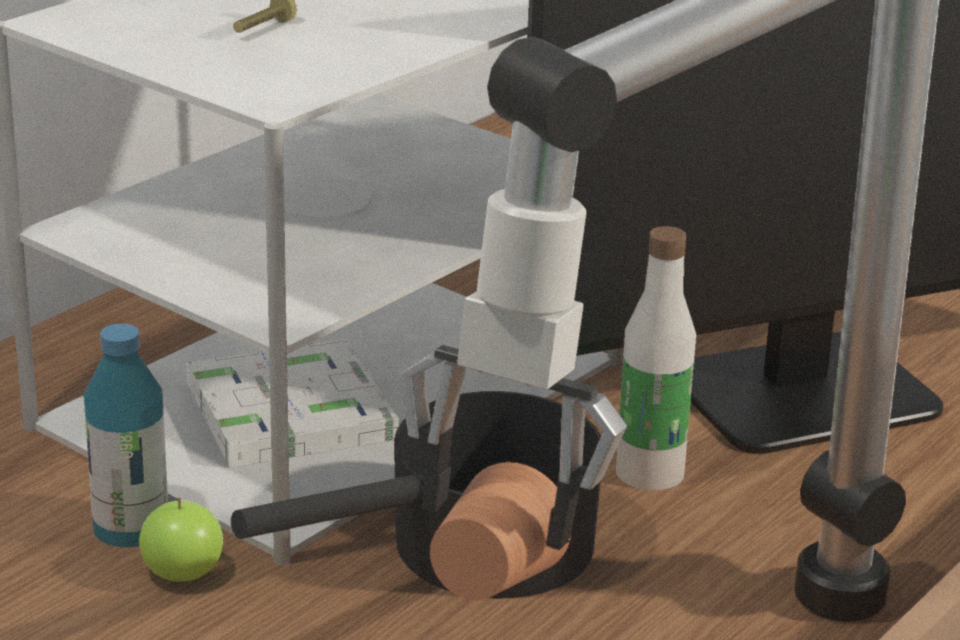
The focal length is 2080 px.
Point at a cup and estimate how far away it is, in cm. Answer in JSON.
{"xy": [496, 532], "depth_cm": 134.9}
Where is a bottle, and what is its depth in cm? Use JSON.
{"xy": [124, 440], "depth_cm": 165.3}
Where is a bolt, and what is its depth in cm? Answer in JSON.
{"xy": [267, 14], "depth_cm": 168.5}
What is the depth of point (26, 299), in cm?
180.3
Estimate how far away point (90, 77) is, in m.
2.076
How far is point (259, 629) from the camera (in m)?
1.606
